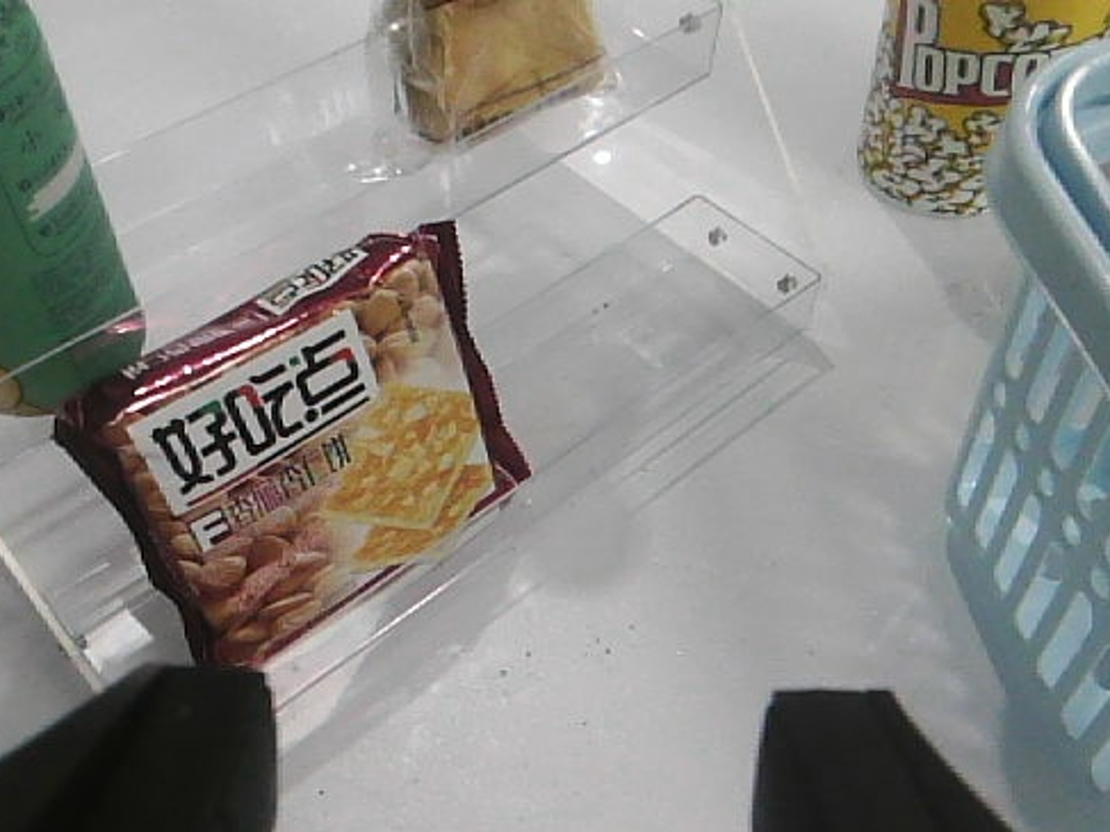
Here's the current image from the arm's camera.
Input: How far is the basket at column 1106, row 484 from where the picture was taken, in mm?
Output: Around 331 mm.
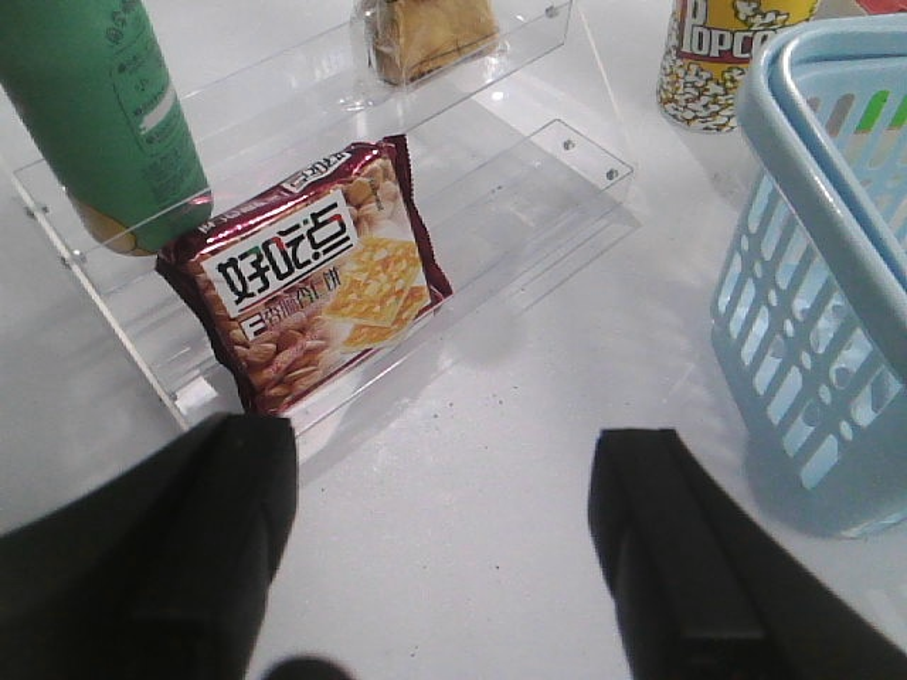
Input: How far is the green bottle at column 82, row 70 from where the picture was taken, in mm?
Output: Around 277 mm.
